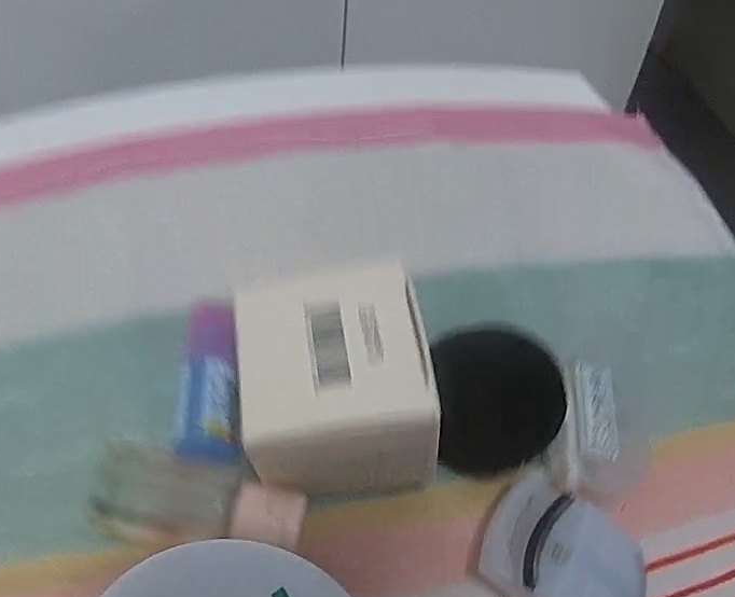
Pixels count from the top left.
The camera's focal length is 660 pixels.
1. is the surface at [84, 546] closer than 11 cm to the camera
[A] Yes
[B] No
[B] No
2. is the surface at [189, 521] closer than 40 cm to the camera
[A] Yes
[B] No
[A] Yes
3. is the surface at [310, 425] closer than 10 cm to the camera
[A] No
[B] Yes
[A] No
